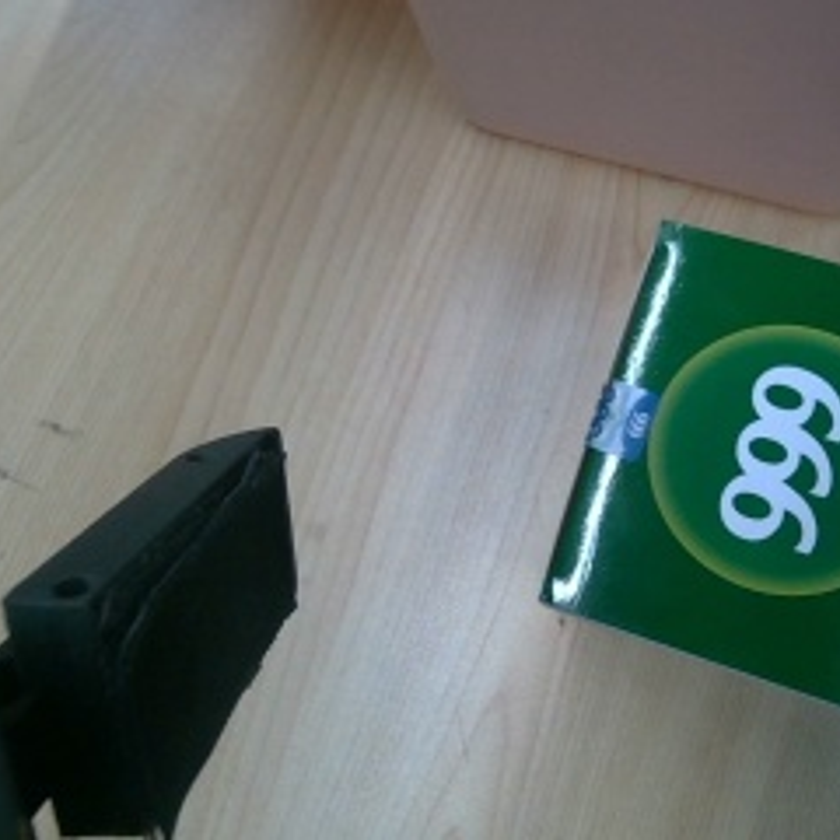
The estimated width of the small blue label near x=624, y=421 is 1.1 cm.
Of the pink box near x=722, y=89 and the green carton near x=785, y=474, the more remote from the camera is the pink box.
